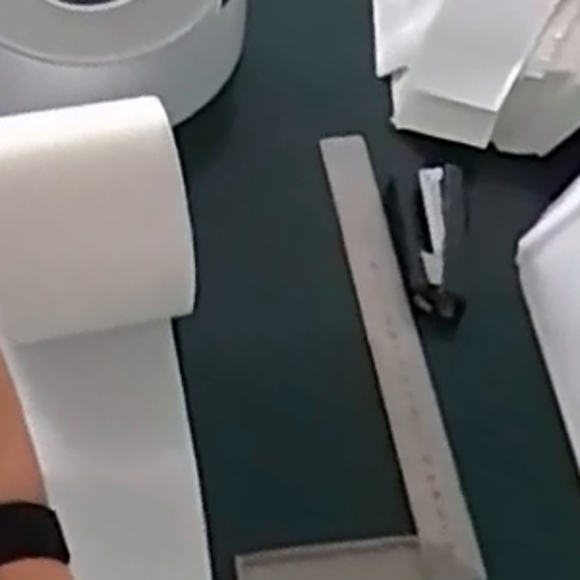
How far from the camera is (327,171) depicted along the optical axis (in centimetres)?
74.4

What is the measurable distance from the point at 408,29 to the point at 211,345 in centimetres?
27.7

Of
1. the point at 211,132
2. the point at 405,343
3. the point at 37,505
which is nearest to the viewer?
the point at 37,505

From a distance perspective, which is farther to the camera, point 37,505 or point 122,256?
point 122,256

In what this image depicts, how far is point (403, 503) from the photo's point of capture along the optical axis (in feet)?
2.007

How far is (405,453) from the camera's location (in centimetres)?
62.6

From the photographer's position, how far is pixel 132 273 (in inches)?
23.47

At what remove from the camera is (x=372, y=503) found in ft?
2.010

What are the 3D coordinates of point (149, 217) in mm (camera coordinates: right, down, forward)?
(-71, -37, 582)

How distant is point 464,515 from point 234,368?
0.154 meters

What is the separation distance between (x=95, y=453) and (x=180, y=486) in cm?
5.0

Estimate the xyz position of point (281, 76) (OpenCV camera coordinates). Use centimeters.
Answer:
(-0.6, -14.5, 79.5)

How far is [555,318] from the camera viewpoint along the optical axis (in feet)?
2.249

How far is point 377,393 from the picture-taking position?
646mm

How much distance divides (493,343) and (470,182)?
112 mm

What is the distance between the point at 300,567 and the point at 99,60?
1.061 feet

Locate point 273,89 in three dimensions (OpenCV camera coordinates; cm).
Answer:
(-1.2, -13.5, 78.5)

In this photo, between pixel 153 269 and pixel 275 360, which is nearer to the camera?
pixel 153 269

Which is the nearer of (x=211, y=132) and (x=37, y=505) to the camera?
(x=37, y=505)

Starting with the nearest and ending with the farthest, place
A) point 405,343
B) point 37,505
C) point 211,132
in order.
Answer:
point 37,505
point 405,343
point 211,132

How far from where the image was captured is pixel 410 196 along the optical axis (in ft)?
2.417

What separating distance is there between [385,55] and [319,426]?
0.974 ft

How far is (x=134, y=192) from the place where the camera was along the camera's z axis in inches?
22.96
